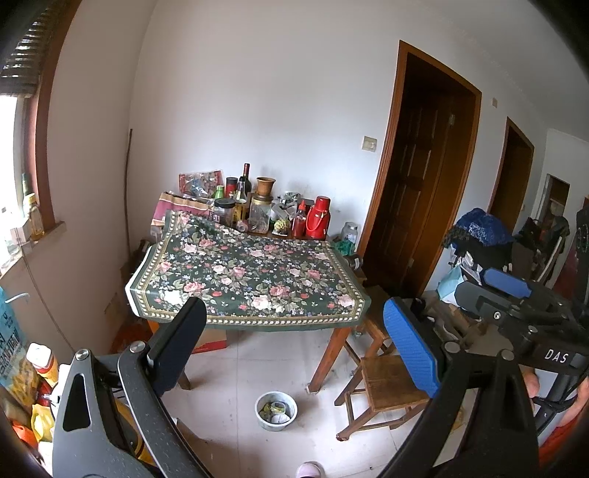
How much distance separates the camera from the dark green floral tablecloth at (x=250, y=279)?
~0.702 m
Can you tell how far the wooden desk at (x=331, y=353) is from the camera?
~0.840 m
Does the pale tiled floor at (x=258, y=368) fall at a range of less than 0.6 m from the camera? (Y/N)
N
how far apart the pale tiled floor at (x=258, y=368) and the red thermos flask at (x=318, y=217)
~0.898 m
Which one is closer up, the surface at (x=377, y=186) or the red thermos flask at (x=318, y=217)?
The red thermos flask at (x=318, y=217)
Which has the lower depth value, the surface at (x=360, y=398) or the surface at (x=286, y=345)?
The surface at (x=360, y=398)
